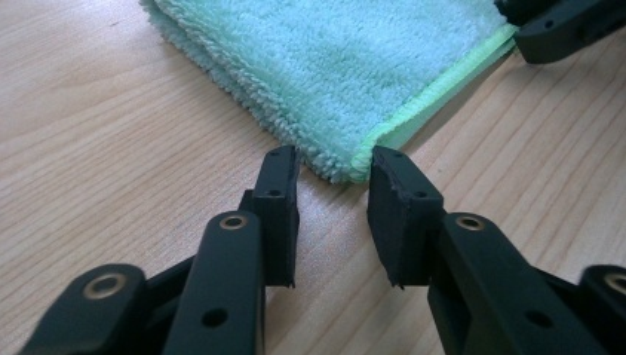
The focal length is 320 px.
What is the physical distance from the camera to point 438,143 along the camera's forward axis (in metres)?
0.126

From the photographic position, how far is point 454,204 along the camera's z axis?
0.378 feet

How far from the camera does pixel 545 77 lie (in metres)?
0.144

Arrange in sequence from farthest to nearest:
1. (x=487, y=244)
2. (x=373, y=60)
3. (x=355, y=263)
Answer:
(x=373, y=60)
(x=355, y=263)
(x=487, y=244)

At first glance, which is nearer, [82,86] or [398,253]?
[398,253]

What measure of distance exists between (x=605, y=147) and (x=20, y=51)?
246mm

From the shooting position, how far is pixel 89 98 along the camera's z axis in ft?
0.417

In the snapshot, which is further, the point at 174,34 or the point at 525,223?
the point at 174,34

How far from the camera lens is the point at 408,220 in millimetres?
72

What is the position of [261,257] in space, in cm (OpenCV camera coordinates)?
(-1.0, 1.6, 6.6)

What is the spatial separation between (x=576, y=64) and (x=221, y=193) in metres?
0.169

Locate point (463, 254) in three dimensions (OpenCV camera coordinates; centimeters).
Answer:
(2.9, 1.5, 6.1)

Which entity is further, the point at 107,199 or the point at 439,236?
the point at 107,199

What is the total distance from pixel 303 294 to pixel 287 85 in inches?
2.84

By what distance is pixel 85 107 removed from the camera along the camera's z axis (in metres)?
0.125

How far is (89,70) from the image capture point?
0.133 meters

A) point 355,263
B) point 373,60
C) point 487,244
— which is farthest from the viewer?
point 373,60

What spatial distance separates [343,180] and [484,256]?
5.9 cm

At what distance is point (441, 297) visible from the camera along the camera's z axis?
71mm

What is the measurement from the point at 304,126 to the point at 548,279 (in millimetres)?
79

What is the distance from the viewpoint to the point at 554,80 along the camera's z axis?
0.472 feet

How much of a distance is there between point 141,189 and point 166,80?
0.049 metres

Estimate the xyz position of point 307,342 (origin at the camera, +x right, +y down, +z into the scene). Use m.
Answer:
(-0.002, 0.048, 0.094)
